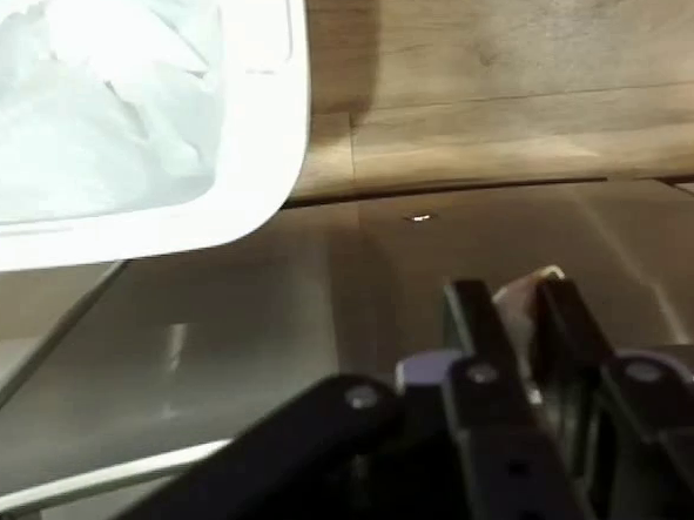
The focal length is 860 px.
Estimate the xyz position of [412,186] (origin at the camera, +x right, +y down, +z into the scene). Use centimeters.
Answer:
(8.9, -10.0, 115.8)

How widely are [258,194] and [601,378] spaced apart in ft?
1.480

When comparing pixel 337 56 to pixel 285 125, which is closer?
pixel 285 125

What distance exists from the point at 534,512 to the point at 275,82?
0.481 metres

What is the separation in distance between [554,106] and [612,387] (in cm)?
106.5

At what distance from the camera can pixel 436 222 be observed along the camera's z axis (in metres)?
0.940

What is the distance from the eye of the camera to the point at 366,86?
1.127m

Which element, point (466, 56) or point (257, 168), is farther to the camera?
point (466, 56)

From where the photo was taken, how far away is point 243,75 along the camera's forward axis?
54.4 cm

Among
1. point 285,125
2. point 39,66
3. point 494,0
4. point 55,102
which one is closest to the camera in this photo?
point 285,125

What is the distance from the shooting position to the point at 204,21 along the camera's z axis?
0.854 metres

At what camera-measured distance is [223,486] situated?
101 mm

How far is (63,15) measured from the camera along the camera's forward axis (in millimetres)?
840

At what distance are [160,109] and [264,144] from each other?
30.6 cm

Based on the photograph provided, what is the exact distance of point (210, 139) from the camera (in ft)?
2.554

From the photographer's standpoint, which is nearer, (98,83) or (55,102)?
(55,102)

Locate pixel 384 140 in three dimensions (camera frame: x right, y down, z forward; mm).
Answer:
(50, -160, 1144)

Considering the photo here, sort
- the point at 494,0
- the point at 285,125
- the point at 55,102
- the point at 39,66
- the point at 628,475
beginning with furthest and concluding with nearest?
1. the point at 494,0
2. the point at 39,66
3. the point at 55,102
4. the point at 285,125
5. the point at 628,475

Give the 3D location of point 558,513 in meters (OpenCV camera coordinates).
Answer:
(0.022, 0.026, 0.089)

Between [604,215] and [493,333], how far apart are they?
0.794 metres

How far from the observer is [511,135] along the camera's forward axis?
1.145m

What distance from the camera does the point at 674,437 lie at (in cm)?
10.3

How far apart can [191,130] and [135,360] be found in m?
0.279
